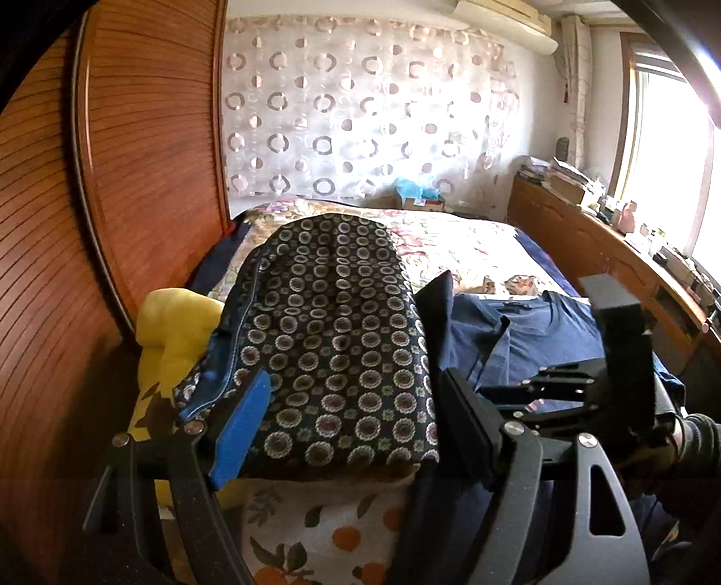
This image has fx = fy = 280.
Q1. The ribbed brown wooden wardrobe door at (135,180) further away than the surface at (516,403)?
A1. Yes.

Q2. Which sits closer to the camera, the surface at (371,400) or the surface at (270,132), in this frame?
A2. The surface at (371,400).

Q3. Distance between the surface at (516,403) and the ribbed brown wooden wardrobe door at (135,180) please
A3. 77.7 cm.

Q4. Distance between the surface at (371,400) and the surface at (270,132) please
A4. 196.9 cm.

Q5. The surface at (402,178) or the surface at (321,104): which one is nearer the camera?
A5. The surface at (321,104).

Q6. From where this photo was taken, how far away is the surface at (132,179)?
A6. 42.9 cm.

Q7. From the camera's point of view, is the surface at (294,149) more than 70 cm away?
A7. Yes.

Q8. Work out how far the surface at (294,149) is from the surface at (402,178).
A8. 79.8 cm.

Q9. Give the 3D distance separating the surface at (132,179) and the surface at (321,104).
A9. 151.9 cm.

